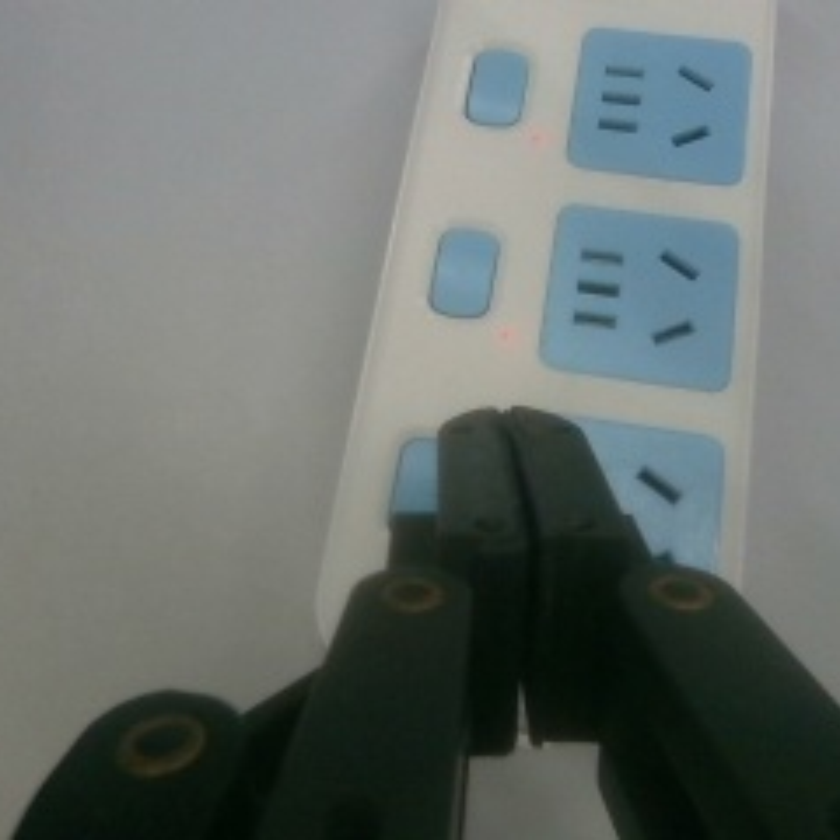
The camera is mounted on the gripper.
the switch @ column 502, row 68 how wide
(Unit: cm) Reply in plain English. Edge to edge, the switch @ column 502, row 68 spans 1.2 centimeters.
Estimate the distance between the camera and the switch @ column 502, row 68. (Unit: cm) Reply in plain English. The distance between the lens and the switch @ column 502, row 68 is 15.8 centimeters.
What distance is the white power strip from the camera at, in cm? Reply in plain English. The depth at the white power strip is 14.4 centimeters.
